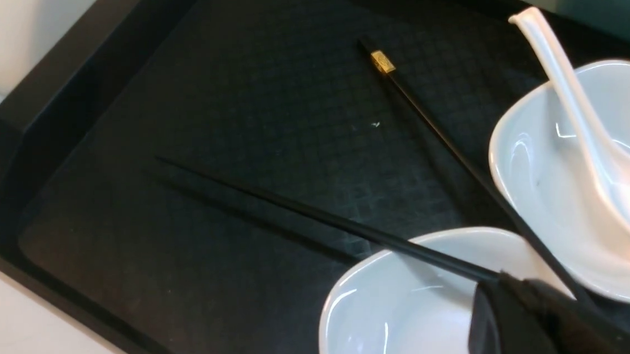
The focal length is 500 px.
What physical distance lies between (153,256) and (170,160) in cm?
5.9

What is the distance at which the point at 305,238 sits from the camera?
28.6 centimetres

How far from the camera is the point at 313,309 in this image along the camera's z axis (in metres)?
0.27

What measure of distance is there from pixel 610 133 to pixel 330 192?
0.16m

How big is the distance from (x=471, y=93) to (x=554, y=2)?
0.258ft

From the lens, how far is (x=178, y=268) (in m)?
0.28

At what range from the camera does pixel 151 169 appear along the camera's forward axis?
31.3 centimetres

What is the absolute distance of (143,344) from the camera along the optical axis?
0.27m

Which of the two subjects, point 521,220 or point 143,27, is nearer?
point 521,220

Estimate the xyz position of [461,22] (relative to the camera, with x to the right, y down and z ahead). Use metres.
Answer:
(0.098, -0.103, 0.337)

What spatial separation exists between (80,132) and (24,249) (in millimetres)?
78

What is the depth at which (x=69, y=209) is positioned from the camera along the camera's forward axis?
0.31 metres

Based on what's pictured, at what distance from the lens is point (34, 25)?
1.038 ft

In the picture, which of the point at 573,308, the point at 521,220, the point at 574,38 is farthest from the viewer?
the point at 574,38

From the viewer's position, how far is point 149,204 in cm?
30.3

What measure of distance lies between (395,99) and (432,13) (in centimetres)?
7.2

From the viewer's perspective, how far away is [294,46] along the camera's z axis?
341mm

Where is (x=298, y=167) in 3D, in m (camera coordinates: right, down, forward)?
(-0.010, -0.006, 0.305)

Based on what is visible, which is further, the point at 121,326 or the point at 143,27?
the point at 143,27

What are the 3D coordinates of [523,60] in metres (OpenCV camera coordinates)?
(0.133, -0.075, 0.321)

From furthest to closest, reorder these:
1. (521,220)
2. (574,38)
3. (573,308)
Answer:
(574,38), (521,220), (573,308)

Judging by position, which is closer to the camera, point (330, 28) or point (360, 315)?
point (360, 315)

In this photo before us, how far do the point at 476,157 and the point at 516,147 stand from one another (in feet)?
0.09
